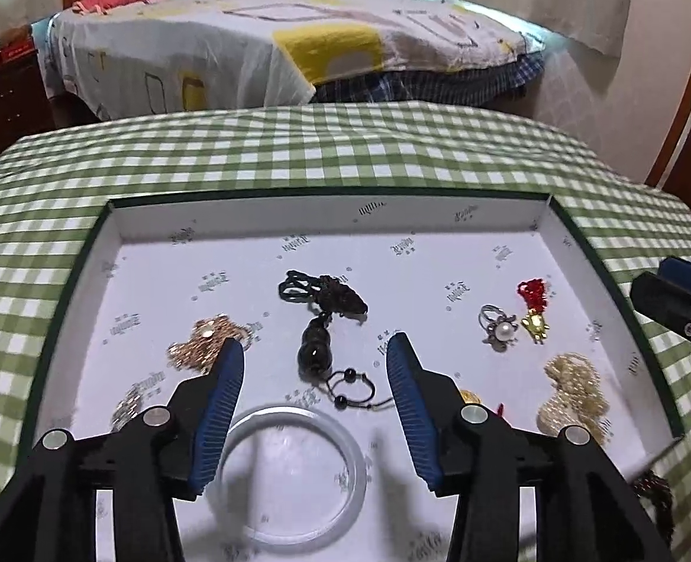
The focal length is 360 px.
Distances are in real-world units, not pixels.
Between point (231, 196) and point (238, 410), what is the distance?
0.129 metres

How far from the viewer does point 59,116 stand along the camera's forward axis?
141.0cm

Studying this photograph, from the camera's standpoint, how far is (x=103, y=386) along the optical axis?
153 millimetres

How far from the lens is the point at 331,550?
12.2cm

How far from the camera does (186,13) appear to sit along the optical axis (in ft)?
1.828

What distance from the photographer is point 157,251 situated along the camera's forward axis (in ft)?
0.713

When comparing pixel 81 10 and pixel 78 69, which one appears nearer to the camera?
pixel 78 69

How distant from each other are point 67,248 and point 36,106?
1.930m

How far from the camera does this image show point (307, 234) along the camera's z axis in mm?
241

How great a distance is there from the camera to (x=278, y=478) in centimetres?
14.1

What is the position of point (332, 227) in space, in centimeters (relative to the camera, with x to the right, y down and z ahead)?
(-0.8, -3.6, 24.3)

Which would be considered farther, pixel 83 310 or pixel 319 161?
pixel 319 161

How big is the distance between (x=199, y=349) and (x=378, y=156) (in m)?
0.225

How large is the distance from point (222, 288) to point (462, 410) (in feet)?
0.531

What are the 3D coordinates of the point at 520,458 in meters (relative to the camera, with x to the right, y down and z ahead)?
(0.041, 0.041, 0.070)

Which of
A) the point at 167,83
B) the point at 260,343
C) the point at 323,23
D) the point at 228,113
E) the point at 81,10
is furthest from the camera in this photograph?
the point at 81,10

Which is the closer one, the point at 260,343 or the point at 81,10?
the point at 260,343

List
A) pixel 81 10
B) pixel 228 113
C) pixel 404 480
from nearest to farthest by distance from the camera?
pixel 404 480 → pixel 228 113 → pixel 81 10

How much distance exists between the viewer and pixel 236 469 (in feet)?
0.463

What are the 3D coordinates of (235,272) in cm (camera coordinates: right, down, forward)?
(-6.7, -0.5, 21.5)

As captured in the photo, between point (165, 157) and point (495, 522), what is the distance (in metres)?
0.354

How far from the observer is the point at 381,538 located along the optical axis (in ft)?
0.419

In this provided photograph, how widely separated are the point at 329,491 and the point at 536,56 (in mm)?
1646
